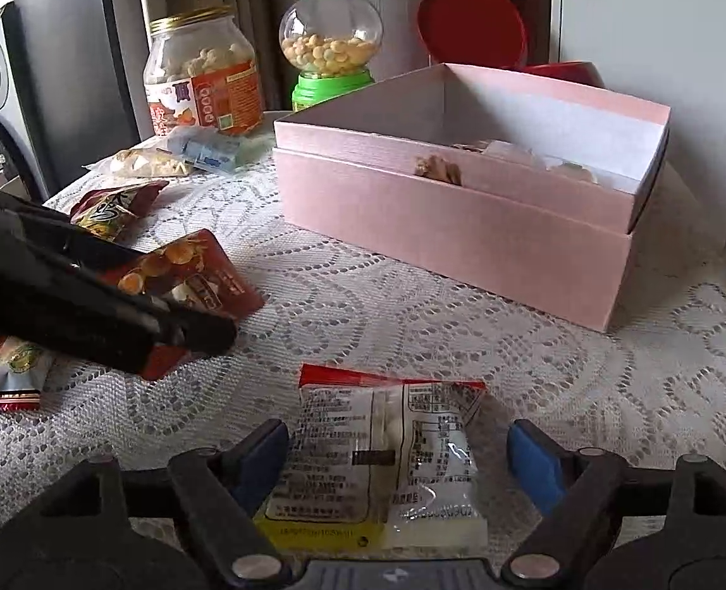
depth to the point at (400, 213) = 224 millimetres
the red packet @ (194, 277) depth value = 217 millimetres
depth at the point at (30, 330) = 106 millimetres
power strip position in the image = not visible
estimated depth of the red top strip = 125 millimetres
